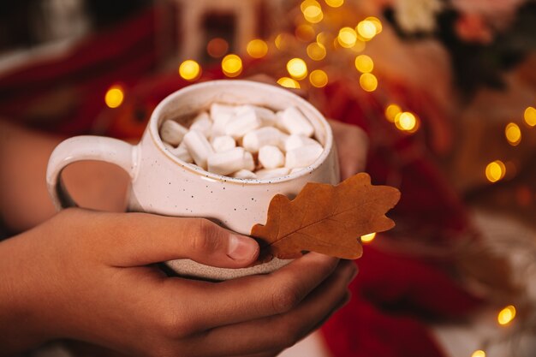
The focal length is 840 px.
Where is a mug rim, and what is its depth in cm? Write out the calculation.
Position in the image: (233, 179)
Opposite edges: (149, 122), (332, 143)
Span in the image = sqrt((332 - 149)^2 + (143 - 122)^2) = 184 px
True span: about 8.9 cm
Distance = focal length * true span / span in the image = 840 * 8.9 / 184 = 40.6 cm
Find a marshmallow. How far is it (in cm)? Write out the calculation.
Position in the image: (261, 138)
Opposite edges: (242, 144), (282, 133)
Span in the image = sqrt((282 - 242)^2 + (144 - 133)^2) = 41 px
True span: about 2.0 cm
Distance = focal length * true span / span in the image = 840 * 2.0 / 41 = 41.0 cm
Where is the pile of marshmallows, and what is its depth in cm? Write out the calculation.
Position in the image: (244, 140)
Opposite edges: (160, 135), (321, 145)
Span in the image = sqrt((321 - 160)^2 + (145 - 135)^2) = 161 px
True span: about 8.1 cm
Distance = focal length * true span / span in the image = 840 * 8.1 / 161 = 42.3 cm
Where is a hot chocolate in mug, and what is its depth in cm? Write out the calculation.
Position in the image: (193, 181)
Opposite edges: (46, 175), (336, 163)
Span in the image = sqrt((336 - 46)^2 + (175 - 163)^2) = 290 px
True span: about 14.0 cm
Distance = focal length * true span / span in the image = 840 * 14.0 / 290 = 40.6 cm
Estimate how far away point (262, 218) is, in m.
0.397
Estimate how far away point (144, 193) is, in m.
0.409
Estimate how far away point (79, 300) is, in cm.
43.5
